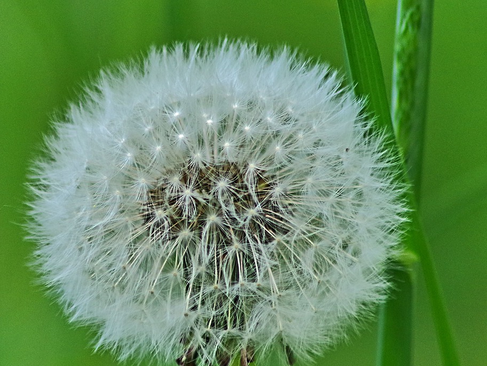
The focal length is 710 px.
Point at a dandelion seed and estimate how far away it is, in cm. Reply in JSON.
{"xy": [216, 208], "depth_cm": 8.3}
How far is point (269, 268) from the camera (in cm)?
8.2
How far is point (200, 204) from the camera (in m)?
0.082
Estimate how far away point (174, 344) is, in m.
0.086
